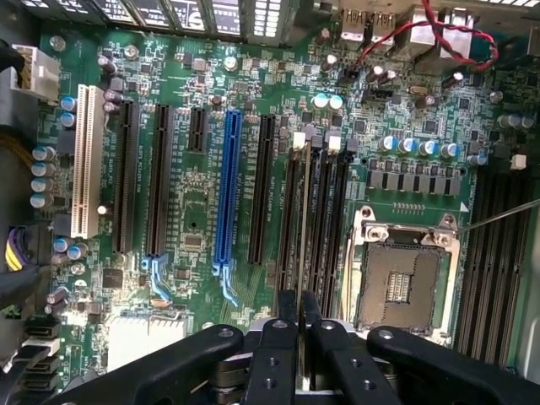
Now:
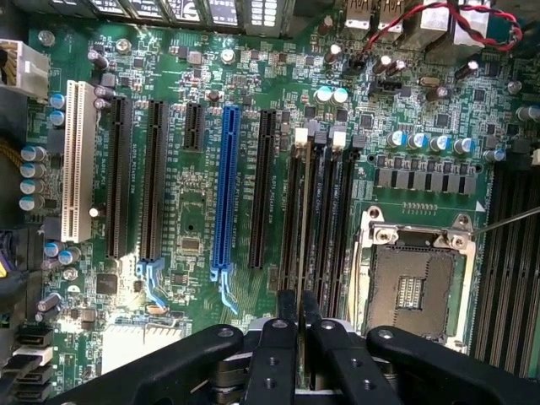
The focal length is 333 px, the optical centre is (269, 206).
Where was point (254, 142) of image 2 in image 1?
[254, 144]
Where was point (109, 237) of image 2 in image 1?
[116, 233]
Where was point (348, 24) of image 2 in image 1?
[343, 36]
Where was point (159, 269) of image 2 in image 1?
[163, 264]
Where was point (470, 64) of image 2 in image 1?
[455, 75]
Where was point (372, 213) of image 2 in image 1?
[364, 212]
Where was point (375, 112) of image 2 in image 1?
[368, 118]
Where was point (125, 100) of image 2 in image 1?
[133, 104]
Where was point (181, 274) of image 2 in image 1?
[184, 269]
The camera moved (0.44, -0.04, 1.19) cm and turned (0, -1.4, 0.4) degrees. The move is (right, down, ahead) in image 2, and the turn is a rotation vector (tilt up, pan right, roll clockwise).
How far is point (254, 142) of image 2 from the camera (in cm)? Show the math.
Match in image 1: (254, 144)
Lens distortion: small
Without the rotation = (254, 144) rotated by (0, 1.4, -0.4) degrees = (262, 144)
Shift in x = 262 - 254 = 8 px, too small to triangulate
Depth: about 19.2 cm
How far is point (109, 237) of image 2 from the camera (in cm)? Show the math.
Match in image 1: (116, 233)
Lens distortion: small
Without the rotation = (116, 233) rotated by (0, 1.4, -0.4) degrees = (126, 234)
Shift in x = 126 - 109 = 17 px
Pixels from centre = 126 - 269 = -143 px
Depth = (focal length * move right - pixels from centre * move ahead) / shift = (333 * 0.44 - (-143) * 1.19) / 17 = (146.52 - (-170.17)) / 17 = 316.69 / 17 = 18.6 cm
